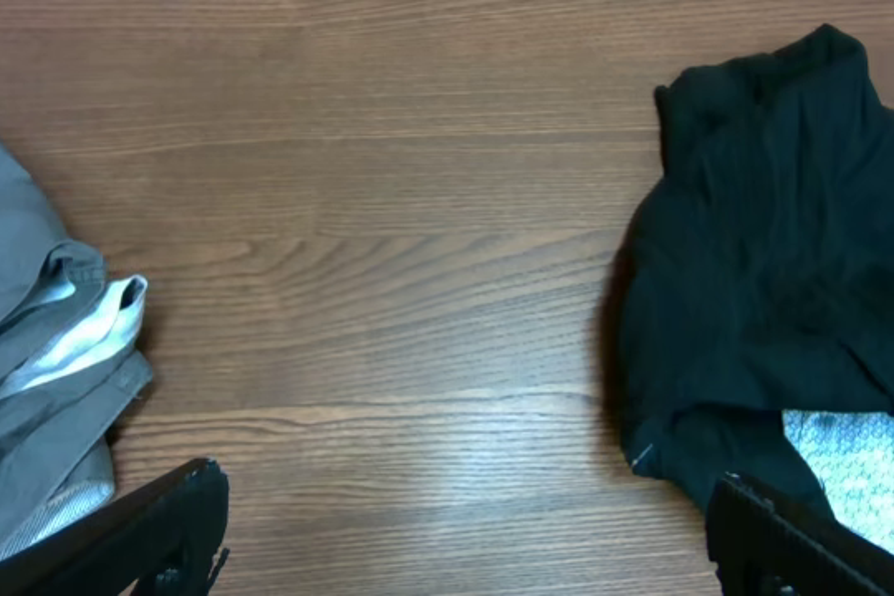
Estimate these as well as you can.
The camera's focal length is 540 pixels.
The side of the gripper that the dark fabric @ x=813, y=234 is on is the right.
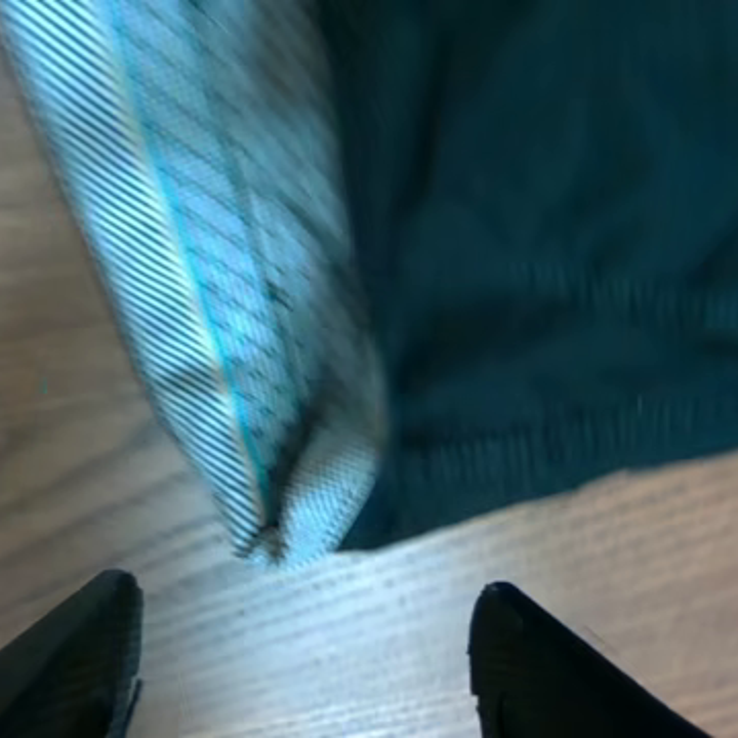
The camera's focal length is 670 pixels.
The side of the gripper that the dark fabric @ x=659, y=175 is on is the right.
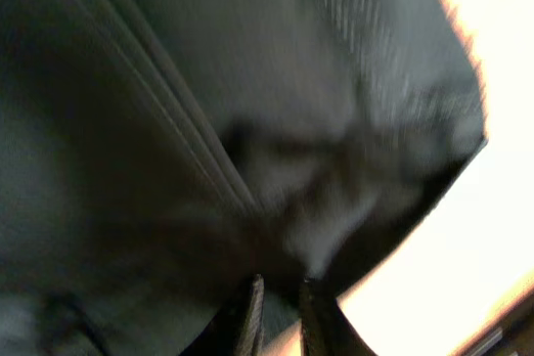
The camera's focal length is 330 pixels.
The side of the gripper that the dark fabric @ x=215, y=134 is on is the left.
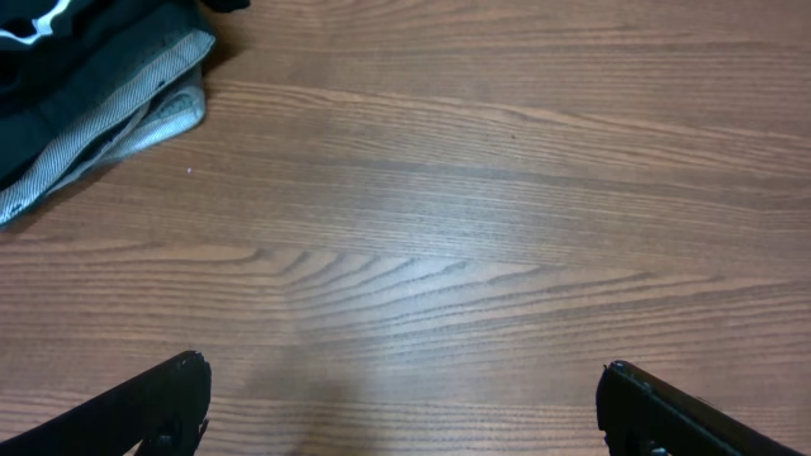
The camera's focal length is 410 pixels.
The side of the gripper that the dark fabric @ x=34, y=124 is on is the left.
